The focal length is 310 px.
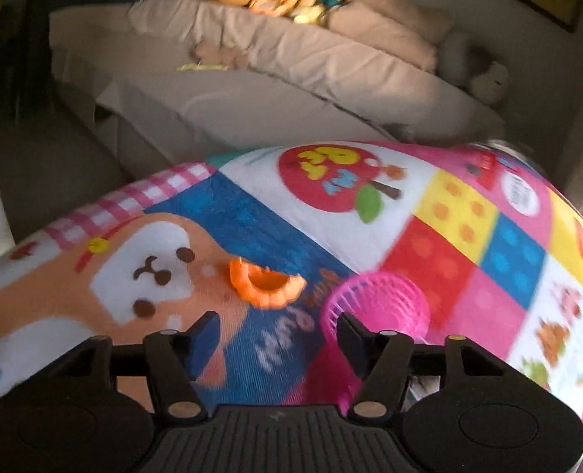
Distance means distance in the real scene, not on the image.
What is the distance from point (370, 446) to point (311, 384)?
0.576 ft

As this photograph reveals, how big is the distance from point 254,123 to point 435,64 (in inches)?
27.87

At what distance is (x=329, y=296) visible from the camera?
27.7 cm

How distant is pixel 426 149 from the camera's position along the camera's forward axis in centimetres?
41.4

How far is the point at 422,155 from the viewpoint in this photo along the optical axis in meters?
0.392

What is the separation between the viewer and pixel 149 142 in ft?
2.856

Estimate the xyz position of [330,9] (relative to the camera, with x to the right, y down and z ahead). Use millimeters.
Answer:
(172, -926, 1032)

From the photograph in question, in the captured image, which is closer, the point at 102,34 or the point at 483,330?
the point at 483,330

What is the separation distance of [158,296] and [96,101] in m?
1.076

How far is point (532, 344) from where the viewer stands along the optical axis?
0.916ft

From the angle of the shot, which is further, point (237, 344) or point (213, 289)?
point (213, 289)

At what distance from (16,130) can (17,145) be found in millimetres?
211

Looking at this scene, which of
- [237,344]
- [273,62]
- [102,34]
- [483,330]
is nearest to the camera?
[237,344]

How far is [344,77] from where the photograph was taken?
1.058m

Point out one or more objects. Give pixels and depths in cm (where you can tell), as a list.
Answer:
- pink mesh basket [378,304]
- colourful cartoon tablecloth [463,253]: 31.7 cm
- beige sofa [273,97]: 95.7 cm

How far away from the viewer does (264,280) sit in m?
0.253

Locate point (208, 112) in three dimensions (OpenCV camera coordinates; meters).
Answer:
(-0.213, -0.324, 0.753)

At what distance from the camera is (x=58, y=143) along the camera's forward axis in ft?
3.890
